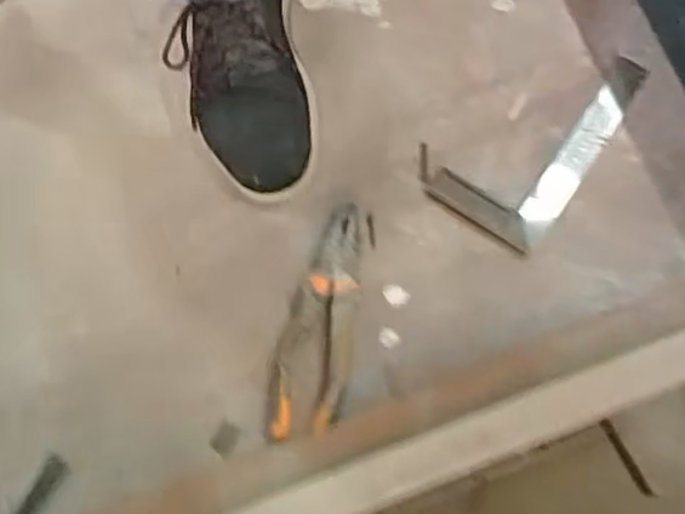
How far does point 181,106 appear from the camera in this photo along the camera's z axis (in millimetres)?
704

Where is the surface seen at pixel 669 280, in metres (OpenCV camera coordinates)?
(0.268, 0.019, 0.625)

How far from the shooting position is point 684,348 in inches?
23.22

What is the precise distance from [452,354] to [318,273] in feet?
0.414

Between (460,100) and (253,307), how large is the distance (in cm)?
25.6

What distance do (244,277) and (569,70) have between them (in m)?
0.338

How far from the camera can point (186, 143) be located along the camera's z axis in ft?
2.284

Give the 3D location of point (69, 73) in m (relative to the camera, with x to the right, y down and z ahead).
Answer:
(-0.250, -0.169, 0.726)

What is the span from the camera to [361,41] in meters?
0.711

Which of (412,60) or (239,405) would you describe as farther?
(412,60)

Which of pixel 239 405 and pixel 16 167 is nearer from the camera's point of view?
pixel 239 405

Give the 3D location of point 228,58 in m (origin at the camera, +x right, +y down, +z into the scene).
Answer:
(-0.091, -0.159, 0.629)

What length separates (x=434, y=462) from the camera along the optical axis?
0.574 metres

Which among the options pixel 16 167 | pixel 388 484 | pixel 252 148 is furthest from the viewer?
pixel 16 167

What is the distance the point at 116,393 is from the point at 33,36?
345 mm

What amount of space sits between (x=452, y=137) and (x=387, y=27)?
0.125 metres

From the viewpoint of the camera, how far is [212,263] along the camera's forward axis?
66.9cm

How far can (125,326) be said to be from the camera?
0.658 m

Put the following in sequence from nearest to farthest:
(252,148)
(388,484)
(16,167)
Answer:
(388,484), (252,148), (16,167)

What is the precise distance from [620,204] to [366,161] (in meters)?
0.220

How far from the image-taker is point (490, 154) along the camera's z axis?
26.30 inches

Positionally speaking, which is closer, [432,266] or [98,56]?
[432,266]

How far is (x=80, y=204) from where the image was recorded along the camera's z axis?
695 millimetres
